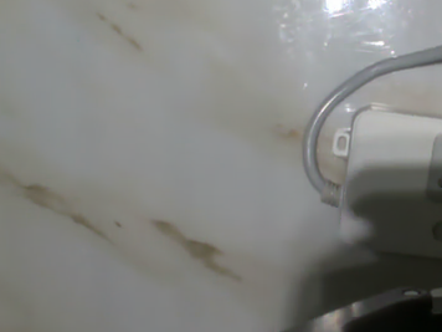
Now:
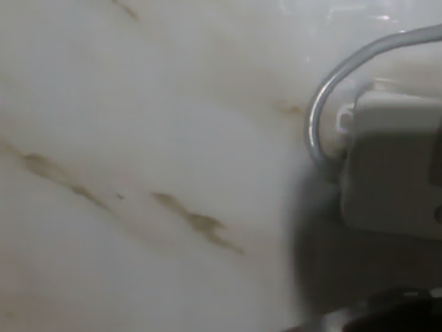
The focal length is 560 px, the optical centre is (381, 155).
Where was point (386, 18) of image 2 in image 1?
[382, 43]
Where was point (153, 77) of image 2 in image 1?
[154, 105]
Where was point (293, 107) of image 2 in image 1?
[291, 131]
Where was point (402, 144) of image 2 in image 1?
[399, 162]
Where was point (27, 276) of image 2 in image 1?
[23, 309]
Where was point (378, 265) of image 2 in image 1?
[377, 289]
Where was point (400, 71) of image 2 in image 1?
[395, 94]
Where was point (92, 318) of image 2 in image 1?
out of view
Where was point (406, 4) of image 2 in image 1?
[400, 29]
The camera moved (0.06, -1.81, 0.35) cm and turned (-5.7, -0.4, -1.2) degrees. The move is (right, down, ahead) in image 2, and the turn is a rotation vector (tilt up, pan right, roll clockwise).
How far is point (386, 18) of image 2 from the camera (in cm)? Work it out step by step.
Match in image 1: (382, 43)
Lens distortion: small
Corrected for the turn = (382, 43) rotated by (5.7, 0.4, 1.2) degrees = (389, -16)
Parallax in y = -16 − 18 = -34 px
Pixels from centre = -16 − 155 = -171 px
Depth = (focal length × move down − pixels from centre × move ahead) / parallax = (560 × (-1.81) − (-171) × 0.35) / (-34) = (-1013.6 − (-59.85)) / (-34) = -953.75 / (-34) = 28.1 cm
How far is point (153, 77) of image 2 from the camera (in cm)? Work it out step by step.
Match in image 1: (154, 105)
Lens distortion: small
Corrected for the turn = (154, 105) rotated by (5.7, 0.4, 1.2) degrees = (157, 44)
Parallax in y = 44 − 77 = -33 px
Pixels from centre = 44 − 155 = -111 px
Depth = (focal length × move down − pixels from centre × move ahead) / parallax = (560 × (-1.81) − (-111) × 0.35) / (-33) = (-1013.6 − (-38.85)) / (-33) = -974.75 / (-33) = 29.5 cm
